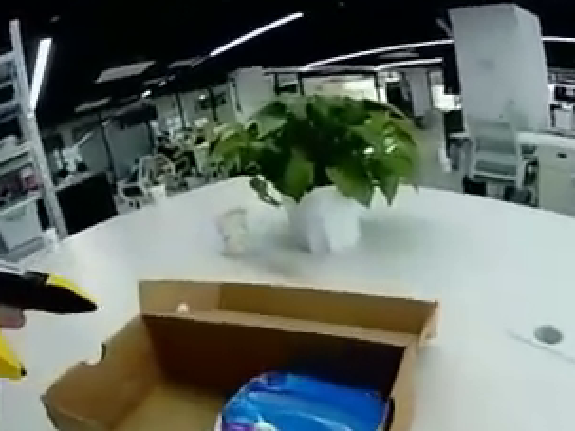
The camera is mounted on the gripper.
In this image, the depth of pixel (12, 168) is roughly 201.0 centimetres.
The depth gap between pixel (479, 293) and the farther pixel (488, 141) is 256.4 centimetres.
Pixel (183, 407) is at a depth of 37.0 centimetres.
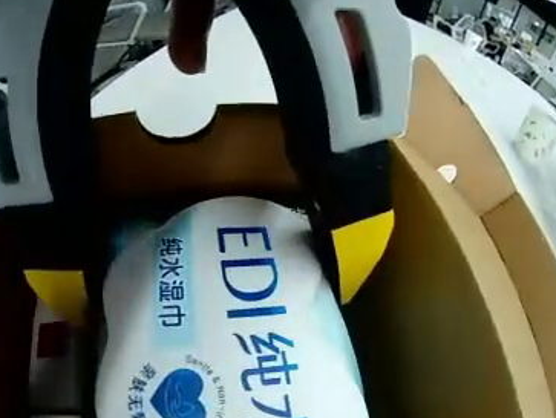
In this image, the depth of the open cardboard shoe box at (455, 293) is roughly 8.5 centimetres.
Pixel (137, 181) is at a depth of 11.8 centimetres.
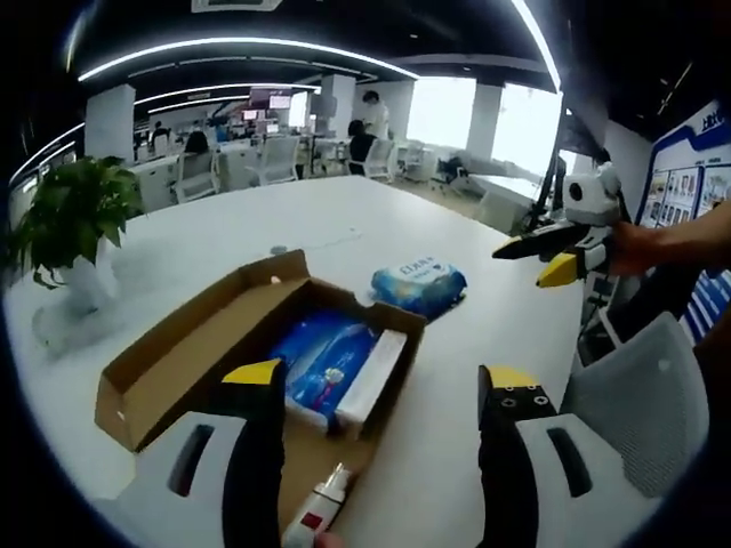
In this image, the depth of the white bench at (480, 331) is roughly 36.5 centimetres.
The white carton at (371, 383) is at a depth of 20.8 centimetres.
